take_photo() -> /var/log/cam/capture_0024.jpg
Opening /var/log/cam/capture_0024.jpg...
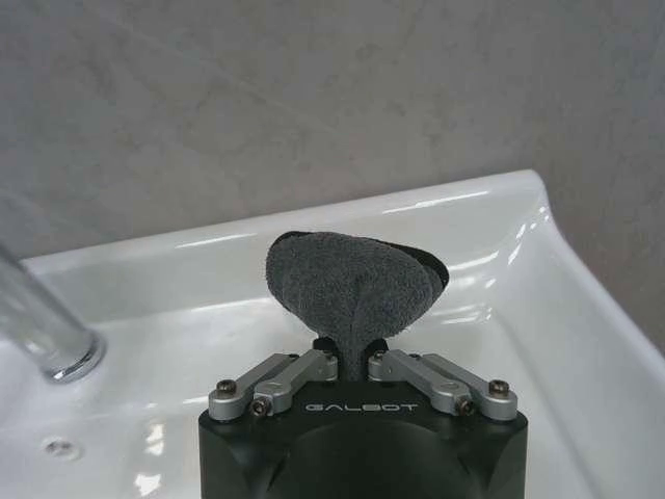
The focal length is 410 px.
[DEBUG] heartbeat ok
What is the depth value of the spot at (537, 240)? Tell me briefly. Depth: 30 centimetres.
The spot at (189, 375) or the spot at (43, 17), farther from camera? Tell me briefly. The spot at (189, 375).
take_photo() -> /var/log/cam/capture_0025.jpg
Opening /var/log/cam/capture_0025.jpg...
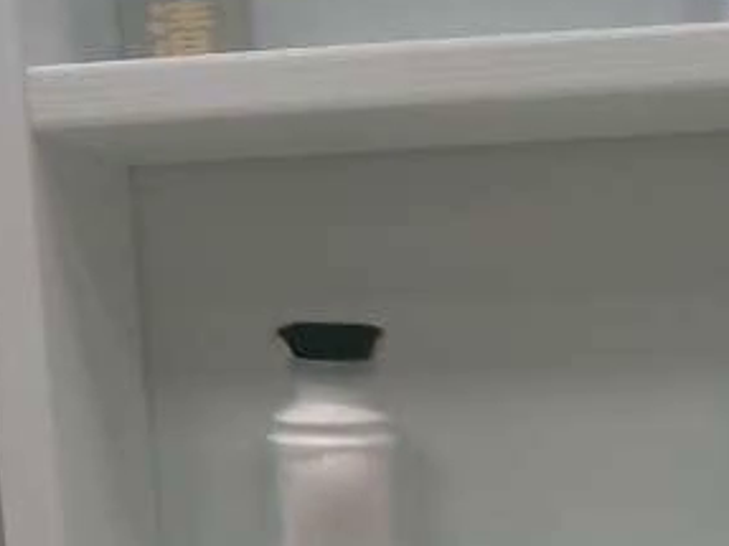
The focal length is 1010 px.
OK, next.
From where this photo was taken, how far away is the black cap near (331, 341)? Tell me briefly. Depth: 30 centimetres.
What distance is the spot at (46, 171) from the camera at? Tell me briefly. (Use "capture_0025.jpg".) I'd estimate 29 centimetres.
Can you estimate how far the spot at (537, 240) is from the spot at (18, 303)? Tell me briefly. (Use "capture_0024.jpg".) Looks like 38 centimetres.
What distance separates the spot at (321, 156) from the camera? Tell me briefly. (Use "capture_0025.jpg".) Close to 37 centimetres.
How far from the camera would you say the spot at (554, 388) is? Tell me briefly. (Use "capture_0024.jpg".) Its depth is about 25 centimetres.
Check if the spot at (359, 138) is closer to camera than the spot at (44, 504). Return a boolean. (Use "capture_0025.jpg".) false
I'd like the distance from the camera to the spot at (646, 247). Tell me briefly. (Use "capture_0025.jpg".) Around 37 centimetres.
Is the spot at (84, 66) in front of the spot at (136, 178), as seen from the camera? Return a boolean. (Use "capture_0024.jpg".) true
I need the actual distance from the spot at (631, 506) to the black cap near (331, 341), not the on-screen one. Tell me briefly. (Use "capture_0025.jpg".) My estimate is 14 centimetres.
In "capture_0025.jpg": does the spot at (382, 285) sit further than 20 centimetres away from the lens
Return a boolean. true
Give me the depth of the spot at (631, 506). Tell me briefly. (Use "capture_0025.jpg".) Estimated at 37 centimetres.
